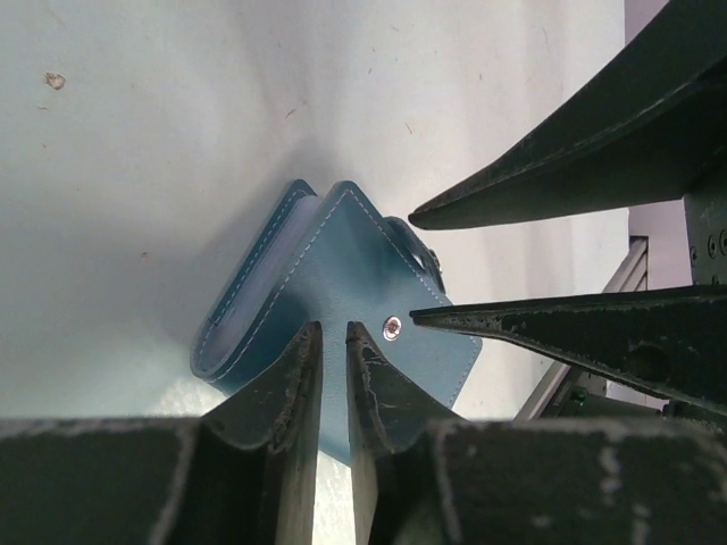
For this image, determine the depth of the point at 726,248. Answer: 4.9 inches
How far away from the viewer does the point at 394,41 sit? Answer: 8.2 inches
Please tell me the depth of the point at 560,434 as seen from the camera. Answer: 1.3 inches
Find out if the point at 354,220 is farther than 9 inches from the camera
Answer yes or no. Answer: no
